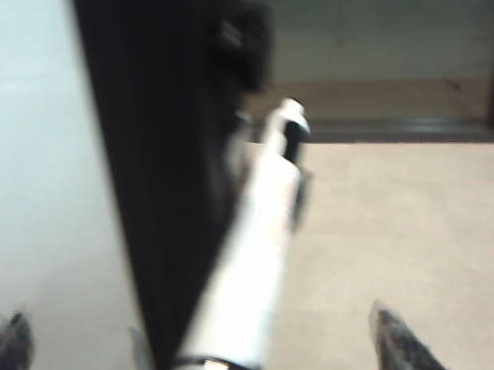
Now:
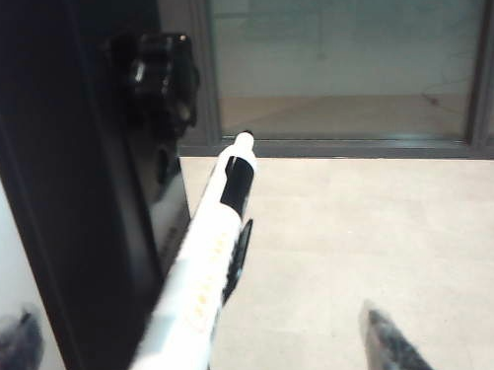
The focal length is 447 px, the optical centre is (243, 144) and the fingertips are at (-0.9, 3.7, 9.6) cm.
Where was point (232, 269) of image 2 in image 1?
[295, 211]
